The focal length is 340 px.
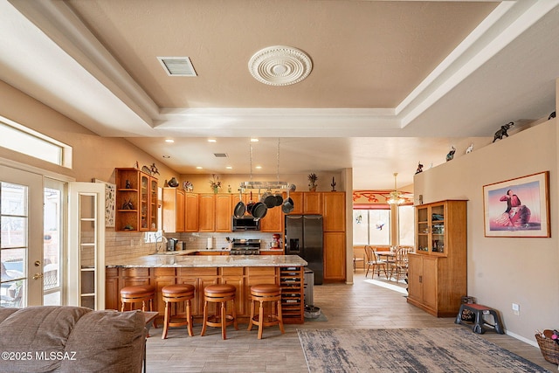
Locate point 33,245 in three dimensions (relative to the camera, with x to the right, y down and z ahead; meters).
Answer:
(-2.47, 0.60, 3.40)

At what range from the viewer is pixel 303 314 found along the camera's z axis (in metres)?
4.84

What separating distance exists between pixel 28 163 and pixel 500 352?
17.2ft

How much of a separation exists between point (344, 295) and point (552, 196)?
13.5 feet

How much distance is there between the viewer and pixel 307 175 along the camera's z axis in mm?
9227

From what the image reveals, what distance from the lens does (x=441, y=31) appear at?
2551mm

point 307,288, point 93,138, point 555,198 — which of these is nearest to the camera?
point 555,198

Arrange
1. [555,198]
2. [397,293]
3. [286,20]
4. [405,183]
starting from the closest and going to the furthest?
[286,20], [555,198], [397,293], [405,183]

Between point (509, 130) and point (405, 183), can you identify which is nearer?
point (509, 130)

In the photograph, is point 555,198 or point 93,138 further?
point 93,138

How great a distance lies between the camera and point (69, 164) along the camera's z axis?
4027 mm

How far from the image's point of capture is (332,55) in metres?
2.91

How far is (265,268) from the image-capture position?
15.7 feet

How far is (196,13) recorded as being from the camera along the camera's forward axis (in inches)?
91.7

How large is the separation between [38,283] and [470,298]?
5445 millimetres

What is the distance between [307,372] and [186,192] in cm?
580

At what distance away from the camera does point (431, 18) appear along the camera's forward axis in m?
2.40

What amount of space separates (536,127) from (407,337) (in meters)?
2.86

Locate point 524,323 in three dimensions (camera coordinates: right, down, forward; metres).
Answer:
(2.85, 1.59, 3.94)

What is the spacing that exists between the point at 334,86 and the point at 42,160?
3.14m

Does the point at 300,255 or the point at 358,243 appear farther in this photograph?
the point at 358,243

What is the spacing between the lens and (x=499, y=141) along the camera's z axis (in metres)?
4.38

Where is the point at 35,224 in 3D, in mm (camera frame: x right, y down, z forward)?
(-2478, 381, 3441)
